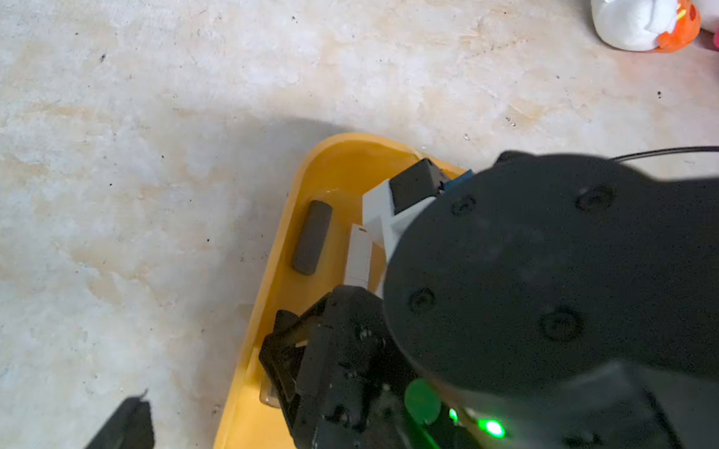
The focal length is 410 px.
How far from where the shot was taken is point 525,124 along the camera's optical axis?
1.416 ft

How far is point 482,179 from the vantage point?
99 millimetres

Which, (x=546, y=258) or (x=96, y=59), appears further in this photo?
(x=96, y=59)

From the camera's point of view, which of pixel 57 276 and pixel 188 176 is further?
pixel 188 176

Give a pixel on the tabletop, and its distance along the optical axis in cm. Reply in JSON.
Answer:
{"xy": [79, 132], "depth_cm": 27.9}

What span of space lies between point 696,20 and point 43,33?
0.626 metres

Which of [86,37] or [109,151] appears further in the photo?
[86,37]

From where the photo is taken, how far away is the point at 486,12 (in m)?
0.474

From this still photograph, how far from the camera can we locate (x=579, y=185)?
88 millimetres

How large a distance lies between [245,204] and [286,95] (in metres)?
0.106

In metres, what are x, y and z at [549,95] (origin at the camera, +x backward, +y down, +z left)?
(-0.455, -0.125, -0.184)

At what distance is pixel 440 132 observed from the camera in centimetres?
39.4

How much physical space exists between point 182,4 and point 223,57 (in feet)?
0.230

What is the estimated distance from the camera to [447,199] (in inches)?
3.98

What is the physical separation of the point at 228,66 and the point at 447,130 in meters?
0.207

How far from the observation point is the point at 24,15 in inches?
11.49

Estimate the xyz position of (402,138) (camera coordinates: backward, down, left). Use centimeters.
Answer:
(-37.8, -7.3, -3.5)

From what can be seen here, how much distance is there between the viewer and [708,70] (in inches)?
21.59
